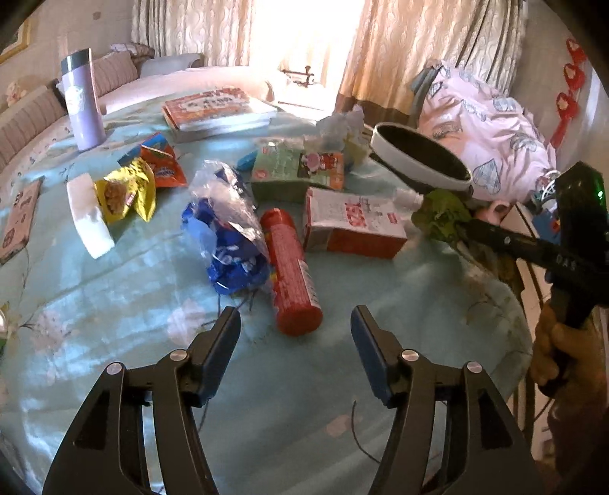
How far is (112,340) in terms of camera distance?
12.4cm

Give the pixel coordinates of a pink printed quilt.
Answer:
(491, 130)

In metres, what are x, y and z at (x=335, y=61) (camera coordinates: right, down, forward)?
(0.577, -2.565, 2.381)

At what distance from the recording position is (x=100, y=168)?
24.3cm

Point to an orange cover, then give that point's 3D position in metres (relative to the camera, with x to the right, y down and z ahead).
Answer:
(217,109), at (-0.126, -0.236, 0.325)

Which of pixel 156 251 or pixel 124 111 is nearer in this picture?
pixel 156 251

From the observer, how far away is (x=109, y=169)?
24.3 centimetres

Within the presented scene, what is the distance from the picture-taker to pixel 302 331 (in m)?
0.143

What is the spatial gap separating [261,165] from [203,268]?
0.110 m

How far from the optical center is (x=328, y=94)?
99.96 inches

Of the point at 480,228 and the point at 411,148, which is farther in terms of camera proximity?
the point at 411,148

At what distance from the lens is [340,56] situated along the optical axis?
2.304 metres

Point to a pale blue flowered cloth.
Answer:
(114, 312)

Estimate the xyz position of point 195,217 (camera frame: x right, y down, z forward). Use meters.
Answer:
(-0.068, -0.023, 0.152)

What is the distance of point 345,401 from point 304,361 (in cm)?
3.8

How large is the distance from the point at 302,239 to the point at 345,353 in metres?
0.099

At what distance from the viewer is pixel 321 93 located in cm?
252.6

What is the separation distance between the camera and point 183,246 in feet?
0.613

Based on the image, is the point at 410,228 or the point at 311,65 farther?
the point at 311,65

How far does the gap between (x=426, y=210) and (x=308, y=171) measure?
0.389 ft

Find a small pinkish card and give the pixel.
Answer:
(17, 221)

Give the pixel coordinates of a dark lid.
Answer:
(77,60)
